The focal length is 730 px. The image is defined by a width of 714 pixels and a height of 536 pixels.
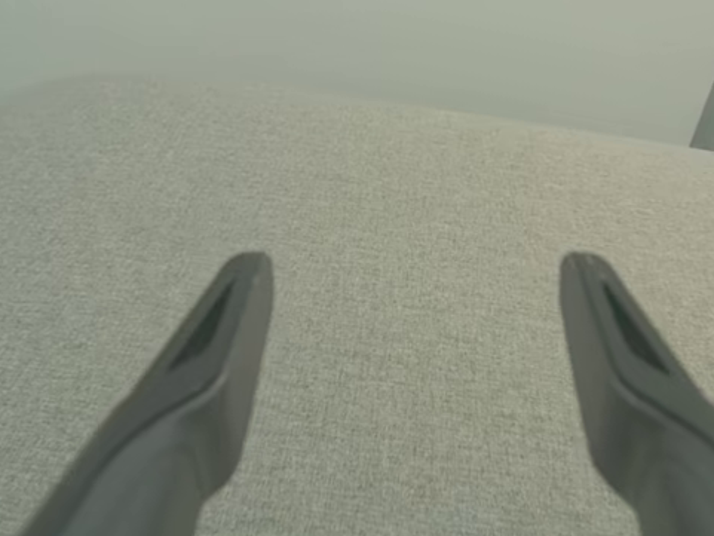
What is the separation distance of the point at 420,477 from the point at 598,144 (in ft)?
1.034

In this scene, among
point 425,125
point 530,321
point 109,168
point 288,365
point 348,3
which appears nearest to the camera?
point 288,365

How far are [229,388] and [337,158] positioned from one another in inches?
13.69

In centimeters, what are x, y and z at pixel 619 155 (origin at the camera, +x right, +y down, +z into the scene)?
(17.6, -7.6, 47.3)

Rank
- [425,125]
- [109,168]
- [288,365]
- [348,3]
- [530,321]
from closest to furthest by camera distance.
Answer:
1. [288,365]
2. [530,321]
3. [109,168]
4. [425,125]
5. [348,3]

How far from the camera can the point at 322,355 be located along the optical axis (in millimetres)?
291

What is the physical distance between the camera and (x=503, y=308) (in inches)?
12.57

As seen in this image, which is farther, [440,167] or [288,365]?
[440,167]

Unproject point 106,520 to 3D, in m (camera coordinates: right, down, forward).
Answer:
(-0.023, 0.023, 0.067)

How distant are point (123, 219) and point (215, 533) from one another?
0.586 ft

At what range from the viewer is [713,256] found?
1.207ft

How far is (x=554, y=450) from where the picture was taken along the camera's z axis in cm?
26.3

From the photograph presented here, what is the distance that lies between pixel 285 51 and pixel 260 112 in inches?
13.85

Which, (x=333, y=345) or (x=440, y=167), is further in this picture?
(x=440, y=167)

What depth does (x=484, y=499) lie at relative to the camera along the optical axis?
0.247 metres

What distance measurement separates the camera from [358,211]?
1.231 ft

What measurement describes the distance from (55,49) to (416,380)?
720mm

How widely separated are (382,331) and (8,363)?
14.6 cm

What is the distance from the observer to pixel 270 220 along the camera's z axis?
1.192 ft

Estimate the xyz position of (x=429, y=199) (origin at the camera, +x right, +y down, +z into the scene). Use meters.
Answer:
(0.040, -0.038, 0.391)

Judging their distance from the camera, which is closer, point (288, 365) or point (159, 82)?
point (288, 365)

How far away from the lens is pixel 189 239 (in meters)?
0.345

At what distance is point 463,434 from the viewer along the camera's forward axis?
0.871 ft
